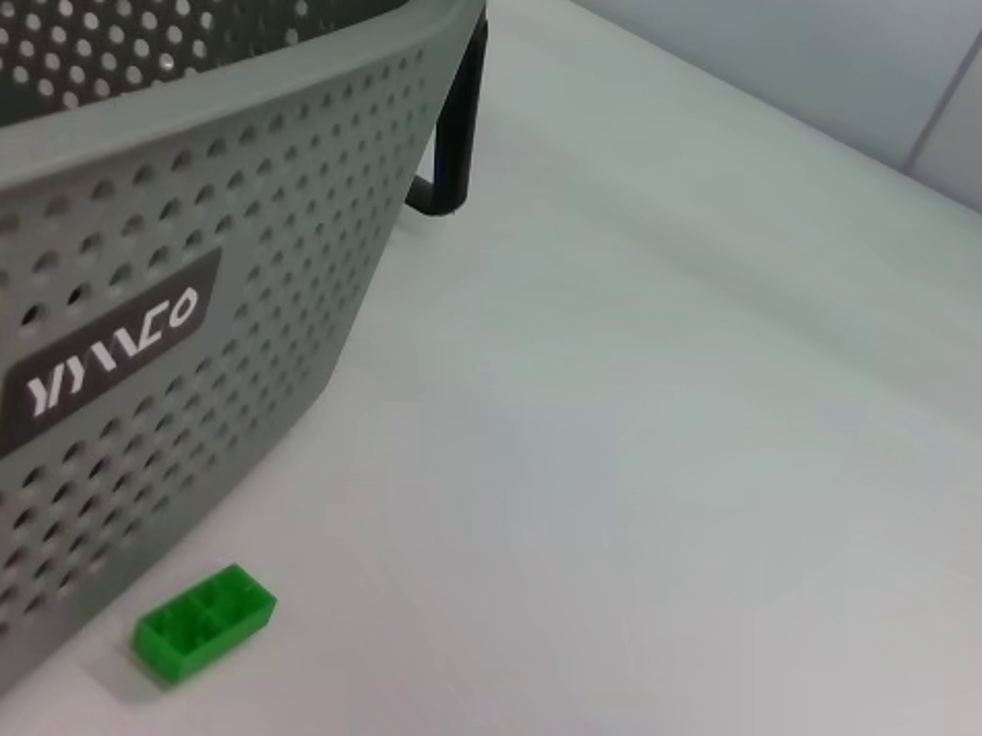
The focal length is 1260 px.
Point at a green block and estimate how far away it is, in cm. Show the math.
Pixel: (205, 619)
Edges: (182, 592), (222, 655)
Apparent span = √((222 − 182)² + (655 − 592)²) = 75 px
Real span ≈ 1.8 cm
Distance from the camera = focal length × real span / apparent span = 1260 × 1.8 / 75 = 30.2 cm
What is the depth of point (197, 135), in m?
0.223
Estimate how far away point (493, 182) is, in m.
0.614
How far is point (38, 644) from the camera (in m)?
0.273
